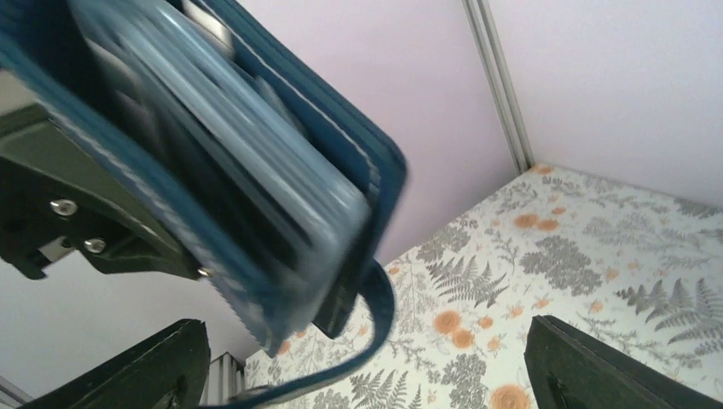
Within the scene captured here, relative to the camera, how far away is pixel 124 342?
0.639 m

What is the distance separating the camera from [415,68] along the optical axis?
2.163ft

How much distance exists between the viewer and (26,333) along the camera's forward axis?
0.584 meters

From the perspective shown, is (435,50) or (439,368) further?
(435,50)

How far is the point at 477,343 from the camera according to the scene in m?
0.483

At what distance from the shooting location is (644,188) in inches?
22.48

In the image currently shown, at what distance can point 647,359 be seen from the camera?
377mm

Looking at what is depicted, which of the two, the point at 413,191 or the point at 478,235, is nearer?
the point at 478,235

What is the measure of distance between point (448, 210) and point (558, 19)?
0.388 meters

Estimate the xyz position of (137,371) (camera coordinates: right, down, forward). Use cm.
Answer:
(-4.4, 3.2, 7.1)

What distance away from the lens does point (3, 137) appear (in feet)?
0.403

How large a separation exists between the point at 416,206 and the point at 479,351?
1.104ft

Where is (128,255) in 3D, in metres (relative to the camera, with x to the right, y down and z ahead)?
(-0.094, 0.019, 0.145)

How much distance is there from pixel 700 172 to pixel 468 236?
33.5 cm

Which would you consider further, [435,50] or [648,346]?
[435,50]

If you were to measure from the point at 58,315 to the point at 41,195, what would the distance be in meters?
0.619

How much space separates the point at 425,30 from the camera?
0.644 m
